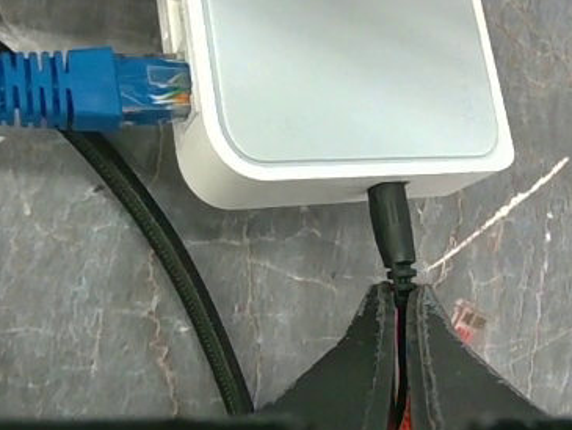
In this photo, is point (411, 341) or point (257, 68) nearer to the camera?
point (411, 341)

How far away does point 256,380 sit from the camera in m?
0.169

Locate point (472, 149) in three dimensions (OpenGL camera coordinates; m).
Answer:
(0.040, 0.014, -0.140)

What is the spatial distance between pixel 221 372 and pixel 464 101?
0.271 feet

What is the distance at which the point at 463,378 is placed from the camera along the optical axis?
8.7 cm

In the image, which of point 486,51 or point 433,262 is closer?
point 486,51

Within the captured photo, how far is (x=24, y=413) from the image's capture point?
149 millimetres

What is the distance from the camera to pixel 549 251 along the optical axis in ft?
0.691

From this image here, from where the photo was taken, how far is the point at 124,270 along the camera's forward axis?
0.157 meters

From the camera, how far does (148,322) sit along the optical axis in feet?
0.522

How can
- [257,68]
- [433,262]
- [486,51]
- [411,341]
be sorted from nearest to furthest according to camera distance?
[411,341], [257,68], [486,51], [433,262]

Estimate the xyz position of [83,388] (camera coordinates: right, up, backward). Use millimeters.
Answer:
(-42, -37, -154)

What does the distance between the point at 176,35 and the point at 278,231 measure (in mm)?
56

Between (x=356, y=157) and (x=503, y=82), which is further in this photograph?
(x=503, y=82)

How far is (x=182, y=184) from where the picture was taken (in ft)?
0.536

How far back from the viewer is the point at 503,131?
144 mm

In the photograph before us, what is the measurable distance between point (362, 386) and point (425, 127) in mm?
67

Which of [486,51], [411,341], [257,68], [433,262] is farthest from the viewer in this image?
[433,262]

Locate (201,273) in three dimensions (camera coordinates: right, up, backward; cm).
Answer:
(-1.9, -1.4, -16.5)

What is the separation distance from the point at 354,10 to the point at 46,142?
0.070 metres

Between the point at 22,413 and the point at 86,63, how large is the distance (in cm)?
7.3

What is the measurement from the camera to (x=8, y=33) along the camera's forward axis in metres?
0.150

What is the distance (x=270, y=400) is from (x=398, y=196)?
0.065m
